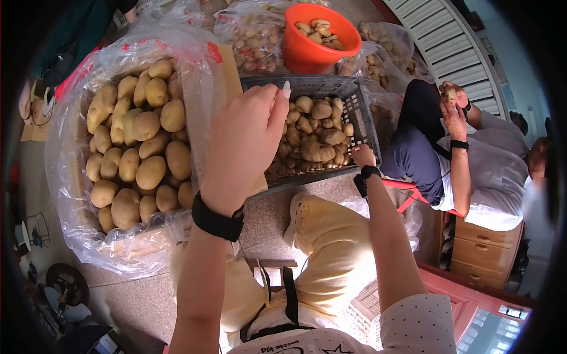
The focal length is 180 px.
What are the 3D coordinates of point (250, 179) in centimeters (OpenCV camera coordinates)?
(-2.9, -0.7, 16.8)

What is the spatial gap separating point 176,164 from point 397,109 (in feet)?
3.475

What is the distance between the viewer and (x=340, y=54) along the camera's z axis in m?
0.544

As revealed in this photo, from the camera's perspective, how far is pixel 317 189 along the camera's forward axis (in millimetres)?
817

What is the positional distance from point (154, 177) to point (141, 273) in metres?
0.221

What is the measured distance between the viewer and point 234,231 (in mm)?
167

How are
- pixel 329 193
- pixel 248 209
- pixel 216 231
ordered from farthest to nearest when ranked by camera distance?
pixel 329 193 > pixel 248 209 > pixel 216 231

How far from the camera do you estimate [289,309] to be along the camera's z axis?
373mm

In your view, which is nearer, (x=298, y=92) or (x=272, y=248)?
(x=298, y=92)

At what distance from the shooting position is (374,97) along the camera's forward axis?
2.537 ft

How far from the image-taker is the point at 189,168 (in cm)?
28.0

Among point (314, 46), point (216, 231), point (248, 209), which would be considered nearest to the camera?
point (216, 231)

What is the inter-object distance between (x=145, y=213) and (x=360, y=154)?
519 millimetres

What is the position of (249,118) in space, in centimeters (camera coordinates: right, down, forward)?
(-3.0, -6.3, 15.8)

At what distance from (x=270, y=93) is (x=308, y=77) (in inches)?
16.39

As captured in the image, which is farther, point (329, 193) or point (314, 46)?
point (329, 193)

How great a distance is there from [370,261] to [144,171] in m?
0.464

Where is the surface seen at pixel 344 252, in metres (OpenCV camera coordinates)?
(0.130, 0.137, 0.349)

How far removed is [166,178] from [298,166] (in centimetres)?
50.0

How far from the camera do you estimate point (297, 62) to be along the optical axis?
0.690m

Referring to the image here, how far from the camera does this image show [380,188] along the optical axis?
1.151ft

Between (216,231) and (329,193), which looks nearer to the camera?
(216,231)

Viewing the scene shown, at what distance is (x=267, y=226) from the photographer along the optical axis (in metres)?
0.768
